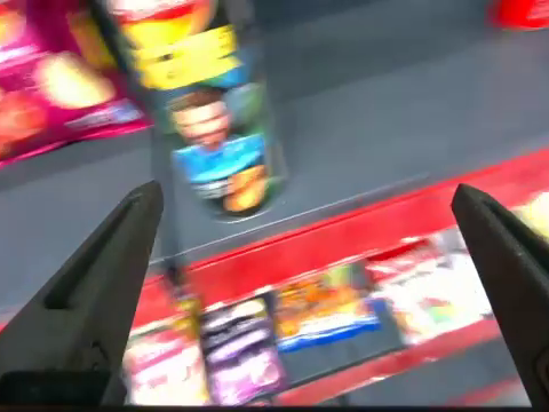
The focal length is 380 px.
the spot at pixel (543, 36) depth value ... 13.8 inches
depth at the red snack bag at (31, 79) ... 12.8 inches
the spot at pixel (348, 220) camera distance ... 10.2 inches
